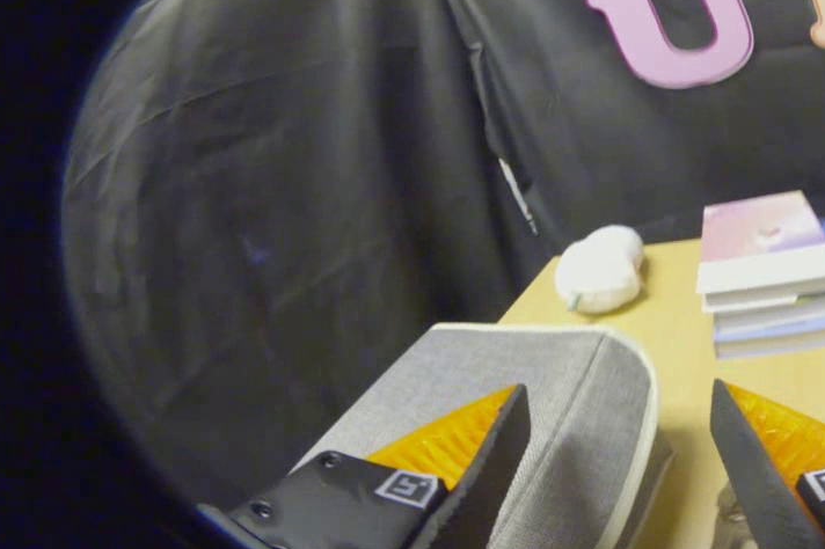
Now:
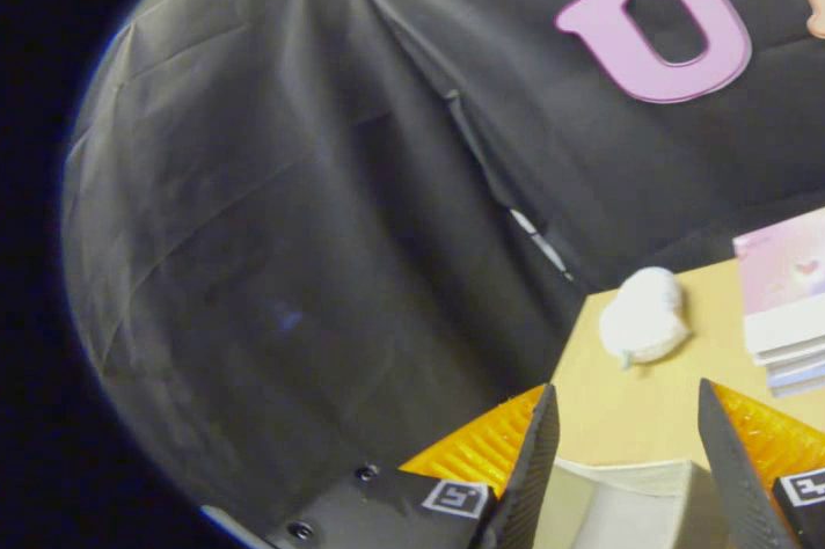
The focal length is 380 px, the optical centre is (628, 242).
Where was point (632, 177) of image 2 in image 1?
[620, 150]
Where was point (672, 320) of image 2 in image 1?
[627, 270]
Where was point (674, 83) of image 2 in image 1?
[678, 69]
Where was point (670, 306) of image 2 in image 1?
[628, 257]
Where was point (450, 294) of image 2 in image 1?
[418, 221]
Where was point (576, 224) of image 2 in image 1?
[556, 186]
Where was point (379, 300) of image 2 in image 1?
[351, 206]
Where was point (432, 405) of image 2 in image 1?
[367, 322]
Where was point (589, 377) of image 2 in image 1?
[529, 322]
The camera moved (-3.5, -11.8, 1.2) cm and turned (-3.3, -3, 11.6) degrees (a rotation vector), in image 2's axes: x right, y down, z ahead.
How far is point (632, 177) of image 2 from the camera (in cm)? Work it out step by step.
In image 1: (620, 150)
Lens distortion: too large to triangulate
Estimated depth: about 78.5 cm
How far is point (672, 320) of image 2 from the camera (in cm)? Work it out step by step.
In image 1: (627, 270)
Lens distortion: too large to triangulate
Estimated depth: about 53.3 cm
